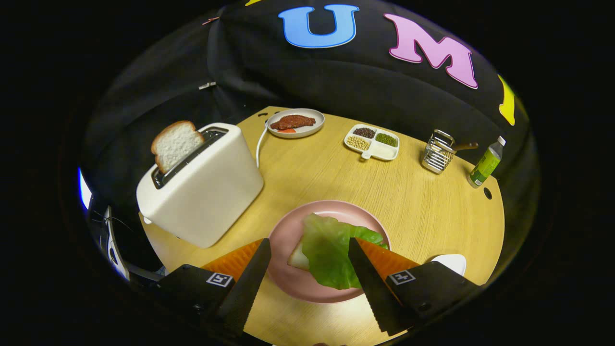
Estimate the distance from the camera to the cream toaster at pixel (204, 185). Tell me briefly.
The cream toaster at pixel (204, 185) sits about 186 mm away.
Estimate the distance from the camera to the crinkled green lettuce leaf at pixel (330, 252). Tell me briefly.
Looks like 175 mm.
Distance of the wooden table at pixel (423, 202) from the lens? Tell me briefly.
Maybe 297 mm.
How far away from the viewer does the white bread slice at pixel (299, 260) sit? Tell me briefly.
209 mm from the camera.
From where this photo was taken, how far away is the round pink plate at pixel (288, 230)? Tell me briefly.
I'd estimate 256 mm.
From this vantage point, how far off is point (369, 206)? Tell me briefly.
Depth: 302 mm.
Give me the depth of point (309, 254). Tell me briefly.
Approximately 185 mm.
